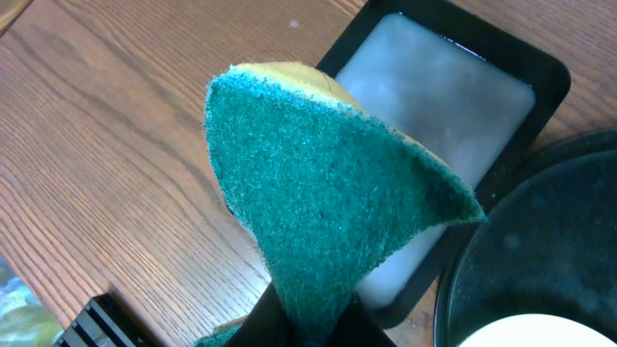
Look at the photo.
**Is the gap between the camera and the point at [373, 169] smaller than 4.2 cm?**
no

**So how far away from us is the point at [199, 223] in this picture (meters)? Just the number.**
0.321

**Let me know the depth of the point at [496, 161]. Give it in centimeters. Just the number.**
28.2

